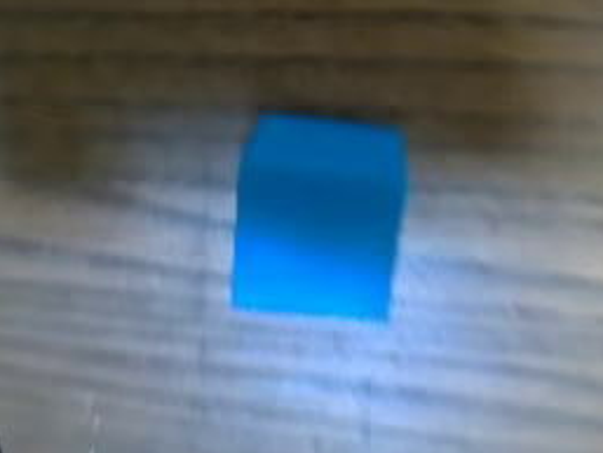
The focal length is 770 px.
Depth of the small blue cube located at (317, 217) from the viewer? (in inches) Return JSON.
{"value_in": 5}

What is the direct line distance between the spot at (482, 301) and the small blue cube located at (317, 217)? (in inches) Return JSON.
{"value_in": 2}

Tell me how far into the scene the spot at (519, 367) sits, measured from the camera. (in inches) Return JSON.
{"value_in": 6}

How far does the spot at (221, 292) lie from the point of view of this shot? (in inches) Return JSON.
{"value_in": 6}

